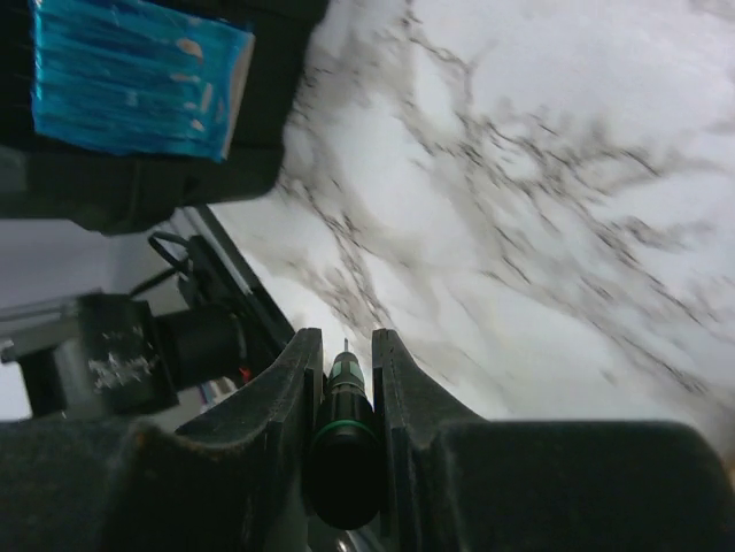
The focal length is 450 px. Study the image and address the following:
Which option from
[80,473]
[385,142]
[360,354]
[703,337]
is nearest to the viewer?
[80,473]

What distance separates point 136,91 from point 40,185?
0.061m

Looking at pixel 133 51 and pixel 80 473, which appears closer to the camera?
pixel 80 473

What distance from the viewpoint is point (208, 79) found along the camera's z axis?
20.7 centimetres

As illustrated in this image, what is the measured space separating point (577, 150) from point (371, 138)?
0.115 m

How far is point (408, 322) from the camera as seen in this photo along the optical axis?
0.258 m

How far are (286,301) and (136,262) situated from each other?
11.62 inches

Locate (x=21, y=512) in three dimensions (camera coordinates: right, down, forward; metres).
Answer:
(-0.024, 0.016, 0.030)

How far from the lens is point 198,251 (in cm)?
41.1

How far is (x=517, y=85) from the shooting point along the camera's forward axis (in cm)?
19.4

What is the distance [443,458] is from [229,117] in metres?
0.227

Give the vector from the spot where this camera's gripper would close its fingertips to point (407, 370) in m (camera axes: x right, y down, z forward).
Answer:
(0.014, 0.001, -0.047)

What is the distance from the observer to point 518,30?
190 millimetres

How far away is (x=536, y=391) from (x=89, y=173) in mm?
232

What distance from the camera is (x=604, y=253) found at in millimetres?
181

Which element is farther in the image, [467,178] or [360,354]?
[360,354]

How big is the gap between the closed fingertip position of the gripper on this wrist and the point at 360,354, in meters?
0.145

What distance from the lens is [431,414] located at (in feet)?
0.254

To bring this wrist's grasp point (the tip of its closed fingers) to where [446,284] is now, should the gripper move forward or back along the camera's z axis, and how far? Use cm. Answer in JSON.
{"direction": "forward", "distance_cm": 8.7}

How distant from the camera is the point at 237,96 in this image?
221mm

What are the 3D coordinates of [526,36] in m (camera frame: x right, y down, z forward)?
(0.066, -0.102, 0.188)

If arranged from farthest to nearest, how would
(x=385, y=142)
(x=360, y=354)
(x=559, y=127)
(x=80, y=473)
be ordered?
(x=360, y=354)
(x=385, y=142)
(x=559, y=127)
(x=80, y=473)

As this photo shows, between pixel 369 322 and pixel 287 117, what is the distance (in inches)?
5.72

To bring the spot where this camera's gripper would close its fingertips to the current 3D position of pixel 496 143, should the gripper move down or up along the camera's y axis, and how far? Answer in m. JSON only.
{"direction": "up", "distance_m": 0.081}

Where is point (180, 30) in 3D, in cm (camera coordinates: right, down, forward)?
(-8.0, -10.5, 18.8)

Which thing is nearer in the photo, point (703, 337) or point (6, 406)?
point (703, 337)

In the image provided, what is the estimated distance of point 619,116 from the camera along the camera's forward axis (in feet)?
0.555
